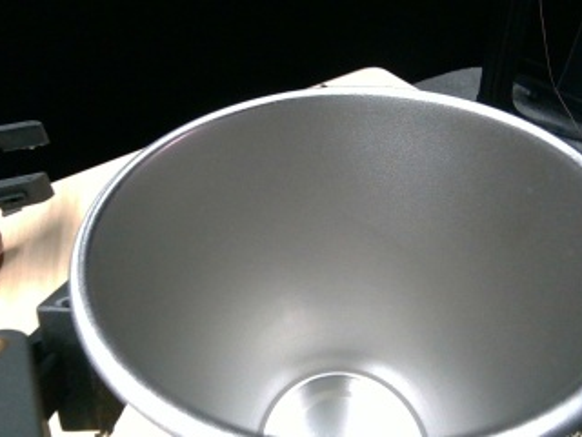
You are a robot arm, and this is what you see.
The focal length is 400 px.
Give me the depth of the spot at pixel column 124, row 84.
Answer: 35 in
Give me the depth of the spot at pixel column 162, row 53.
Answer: 36 in
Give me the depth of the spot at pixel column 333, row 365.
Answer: 5 in
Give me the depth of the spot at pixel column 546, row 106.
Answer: 58 in
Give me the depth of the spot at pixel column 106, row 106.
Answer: 35 in
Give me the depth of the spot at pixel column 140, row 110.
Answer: 37 in
